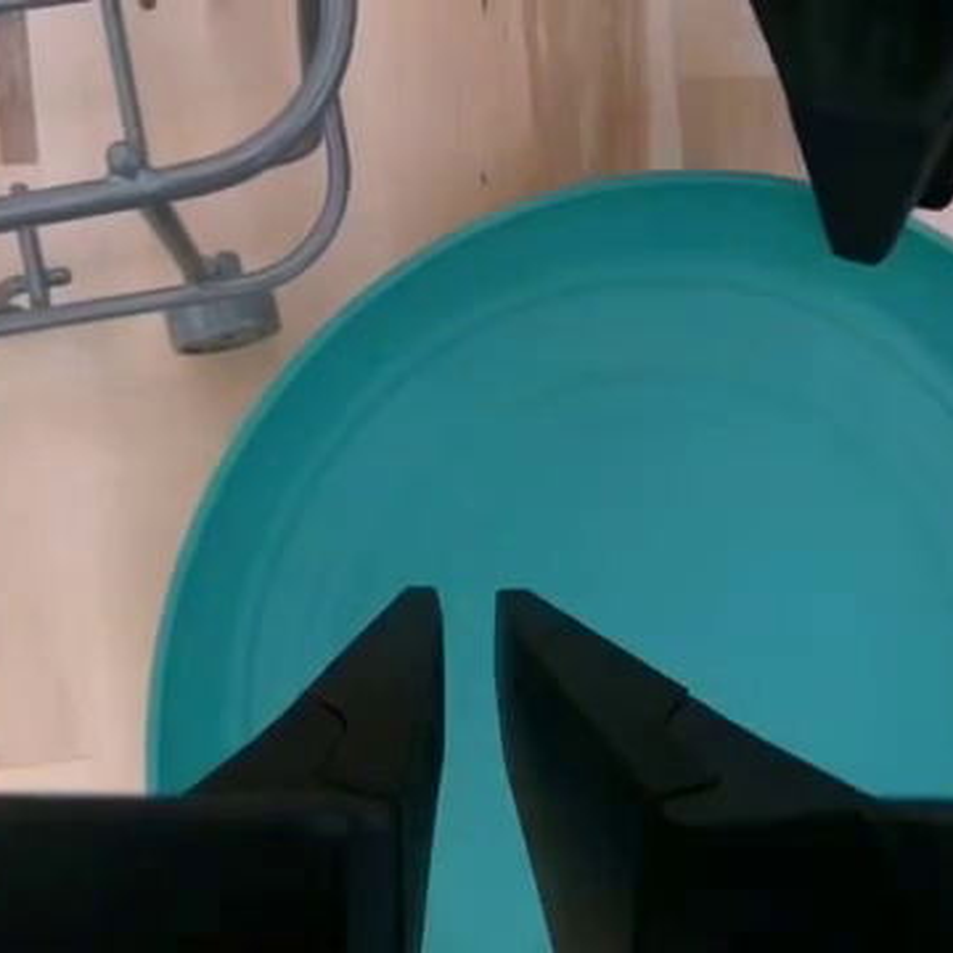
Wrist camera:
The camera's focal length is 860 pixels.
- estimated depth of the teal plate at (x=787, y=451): 218 mm
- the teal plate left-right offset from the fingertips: Right: 89 mm
